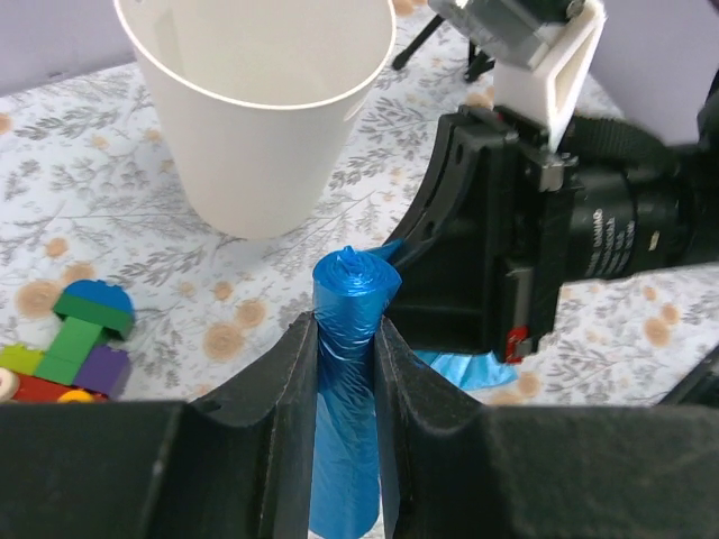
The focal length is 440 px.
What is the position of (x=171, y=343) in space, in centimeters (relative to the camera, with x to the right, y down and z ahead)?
(-18.1, 7.0, 44.4)

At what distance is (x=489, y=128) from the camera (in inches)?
6.50

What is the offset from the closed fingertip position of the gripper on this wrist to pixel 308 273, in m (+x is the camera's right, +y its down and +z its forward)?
(-0.047, -0.018, 0.354)

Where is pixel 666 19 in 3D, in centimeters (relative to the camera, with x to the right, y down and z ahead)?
(47.6, -38.3, 65.7)

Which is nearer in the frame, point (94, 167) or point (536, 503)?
point (536, 503)

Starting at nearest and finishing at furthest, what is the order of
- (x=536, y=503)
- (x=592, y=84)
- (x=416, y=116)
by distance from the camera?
(x=536, y=503)
(x=416, y=116)
(x=592, y=84)

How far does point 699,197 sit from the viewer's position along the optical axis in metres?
0.168

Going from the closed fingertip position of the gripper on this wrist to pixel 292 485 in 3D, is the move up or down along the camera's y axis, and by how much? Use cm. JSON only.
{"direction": "down", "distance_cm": 2.7}

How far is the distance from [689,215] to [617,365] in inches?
18.15

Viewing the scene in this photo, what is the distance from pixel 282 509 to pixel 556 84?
6.16 inches

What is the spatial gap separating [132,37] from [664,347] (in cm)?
68.3

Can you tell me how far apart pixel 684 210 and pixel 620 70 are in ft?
2.390

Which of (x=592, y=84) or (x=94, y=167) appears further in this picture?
(x=592, y=84)

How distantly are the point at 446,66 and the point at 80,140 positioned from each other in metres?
0.509

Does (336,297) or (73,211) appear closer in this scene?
(336,297)

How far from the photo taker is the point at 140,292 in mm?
453

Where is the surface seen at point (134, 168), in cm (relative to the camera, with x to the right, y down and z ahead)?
(-24.6, -11.9, 49.6)

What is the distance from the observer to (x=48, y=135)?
487mm

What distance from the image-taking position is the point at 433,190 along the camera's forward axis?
0.189 meters

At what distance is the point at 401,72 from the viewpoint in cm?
63.8

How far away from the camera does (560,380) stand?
0.532 metres

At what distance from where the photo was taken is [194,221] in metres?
0.492

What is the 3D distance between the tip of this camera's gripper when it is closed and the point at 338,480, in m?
0.056

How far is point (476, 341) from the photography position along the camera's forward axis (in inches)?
7.89

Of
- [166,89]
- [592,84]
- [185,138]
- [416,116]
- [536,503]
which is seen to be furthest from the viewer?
[592,84]

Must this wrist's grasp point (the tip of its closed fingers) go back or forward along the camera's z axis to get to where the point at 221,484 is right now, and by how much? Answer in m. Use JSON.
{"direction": "back", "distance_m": 0.097}

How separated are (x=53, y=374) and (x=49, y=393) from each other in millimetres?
16
